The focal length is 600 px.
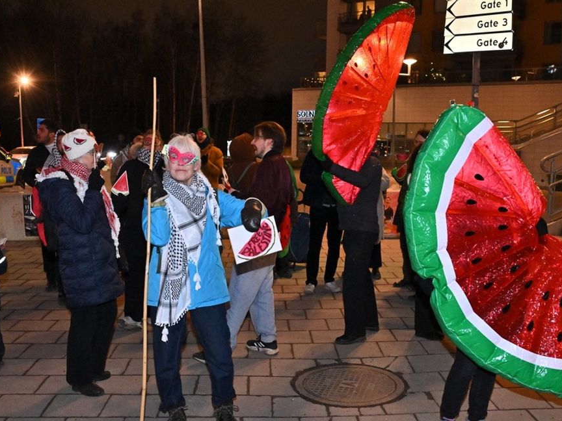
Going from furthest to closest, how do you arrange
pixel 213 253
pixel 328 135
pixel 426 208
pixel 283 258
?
1. pixel 283 258
2. pixel 328 135
3. pixel 213 253
4. pixel 426 208

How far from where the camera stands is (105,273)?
13.5 ft

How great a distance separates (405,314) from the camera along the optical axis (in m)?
6.18

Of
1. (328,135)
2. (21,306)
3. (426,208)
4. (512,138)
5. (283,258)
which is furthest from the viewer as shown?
(512,138)

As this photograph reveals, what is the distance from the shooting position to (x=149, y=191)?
3396mm

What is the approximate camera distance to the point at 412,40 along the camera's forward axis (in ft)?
132

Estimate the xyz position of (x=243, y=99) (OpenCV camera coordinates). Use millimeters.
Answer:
(-3265, -9761, 52677)

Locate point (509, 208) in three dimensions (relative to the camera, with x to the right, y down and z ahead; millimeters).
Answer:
(1145, -8, 2986)

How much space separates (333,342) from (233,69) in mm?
39629

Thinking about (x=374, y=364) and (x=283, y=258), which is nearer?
(x=374, y=364)

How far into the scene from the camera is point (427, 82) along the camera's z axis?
3161 centimetres

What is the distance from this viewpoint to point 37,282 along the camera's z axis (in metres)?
7.48

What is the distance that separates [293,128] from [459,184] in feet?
116

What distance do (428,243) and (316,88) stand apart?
115 feet

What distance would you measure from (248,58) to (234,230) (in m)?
40.2

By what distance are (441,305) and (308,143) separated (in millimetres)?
35644

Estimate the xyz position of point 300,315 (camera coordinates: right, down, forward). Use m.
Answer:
(0.20, 1.08, 6.17)

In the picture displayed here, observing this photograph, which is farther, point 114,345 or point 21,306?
point 21,306

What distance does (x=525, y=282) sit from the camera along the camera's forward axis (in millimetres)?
2957

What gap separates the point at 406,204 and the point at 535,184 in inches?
31.3

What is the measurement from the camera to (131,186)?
203 inches

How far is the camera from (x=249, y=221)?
377cm

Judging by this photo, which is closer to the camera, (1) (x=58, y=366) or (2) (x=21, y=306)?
(1) (x=58, y=366)
